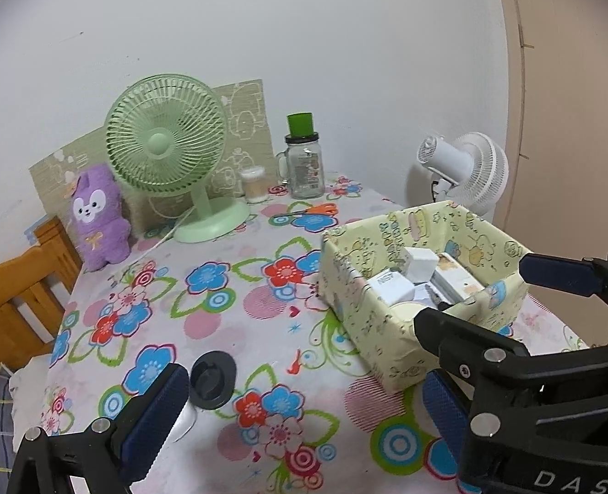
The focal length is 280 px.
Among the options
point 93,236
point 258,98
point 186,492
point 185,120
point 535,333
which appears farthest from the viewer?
point 258,98

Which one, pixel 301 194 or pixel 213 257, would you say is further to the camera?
pixel 301 194

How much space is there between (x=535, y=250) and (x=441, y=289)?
1.08 metres

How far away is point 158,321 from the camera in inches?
13.76

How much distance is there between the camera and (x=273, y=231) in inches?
20.20

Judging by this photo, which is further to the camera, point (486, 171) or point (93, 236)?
point (486, 171)

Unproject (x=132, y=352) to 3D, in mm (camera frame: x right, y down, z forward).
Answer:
(-230, 132, 305)

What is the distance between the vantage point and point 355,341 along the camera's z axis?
26.4 cm

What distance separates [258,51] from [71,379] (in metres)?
0.74

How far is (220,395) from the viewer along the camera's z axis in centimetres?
24.5

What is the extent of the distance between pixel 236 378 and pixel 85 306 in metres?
0.37

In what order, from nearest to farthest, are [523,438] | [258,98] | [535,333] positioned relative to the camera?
[523,438], [535,333], [258,98]

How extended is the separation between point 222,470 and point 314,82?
2.522ft

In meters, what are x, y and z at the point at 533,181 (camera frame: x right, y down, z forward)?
(0.967, -0.320, 0.886)

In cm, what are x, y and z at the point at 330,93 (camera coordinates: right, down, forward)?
(6.8, -40.7, 66.3)

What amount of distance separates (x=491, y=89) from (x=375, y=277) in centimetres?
111.2

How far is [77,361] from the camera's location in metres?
0.29

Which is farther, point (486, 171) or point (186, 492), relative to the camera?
point (486, 171)

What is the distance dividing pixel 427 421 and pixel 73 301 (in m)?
0.62

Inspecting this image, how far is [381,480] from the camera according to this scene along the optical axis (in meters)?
0.16

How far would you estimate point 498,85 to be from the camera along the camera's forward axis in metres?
0.84

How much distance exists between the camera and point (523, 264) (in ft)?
0.45

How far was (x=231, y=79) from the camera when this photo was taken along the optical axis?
1.817ft
